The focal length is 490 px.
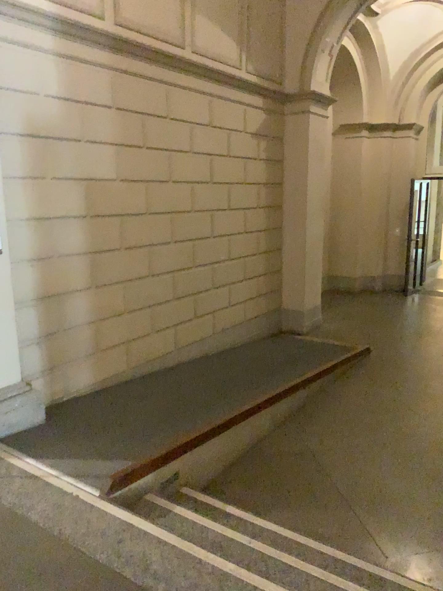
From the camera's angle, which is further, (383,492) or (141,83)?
(141,83)

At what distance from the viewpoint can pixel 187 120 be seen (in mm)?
4695

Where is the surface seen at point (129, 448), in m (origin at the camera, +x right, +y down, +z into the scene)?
(-0.57, 0.95, 3.04)

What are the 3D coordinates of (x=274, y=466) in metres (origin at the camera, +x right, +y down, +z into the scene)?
(0.37, 1.23, 3.52)

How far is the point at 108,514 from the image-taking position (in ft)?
7.75

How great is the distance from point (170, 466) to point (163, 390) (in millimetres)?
1294

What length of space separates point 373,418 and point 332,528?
62.3 inches

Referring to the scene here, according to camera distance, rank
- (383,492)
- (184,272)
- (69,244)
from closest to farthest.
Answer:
(383,492) → (69,244) → (184,272)

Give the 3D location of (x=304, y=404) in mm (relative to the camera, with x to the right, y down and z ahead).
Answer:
(748, 1003, 4484)

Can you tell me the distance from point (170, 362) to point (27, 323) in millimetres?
1784

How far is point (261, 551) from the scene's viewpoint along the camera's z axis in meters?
2.29

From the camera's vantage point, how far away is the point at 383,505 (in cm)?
306

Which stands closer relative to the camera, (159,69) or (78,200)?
(78,200)

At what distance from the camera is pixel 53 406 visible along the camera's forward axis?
3721 mm

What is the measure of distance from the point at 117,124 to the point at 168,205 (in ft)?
2.90

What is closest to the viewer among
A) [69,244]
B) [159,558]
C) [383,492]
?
[159,558]

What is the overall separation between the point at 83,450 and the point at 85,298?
1.31 m

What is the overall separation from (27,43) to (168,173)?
1618mm

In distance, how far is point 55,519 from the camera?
7.68ft

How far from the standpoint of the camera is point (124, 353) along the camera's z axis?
435 cm

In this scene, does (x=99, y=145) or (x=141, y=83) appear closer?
(x=99, y=145)

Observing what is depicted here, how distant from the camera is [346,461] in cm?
356

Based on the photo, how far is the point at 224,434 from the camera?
3.43m
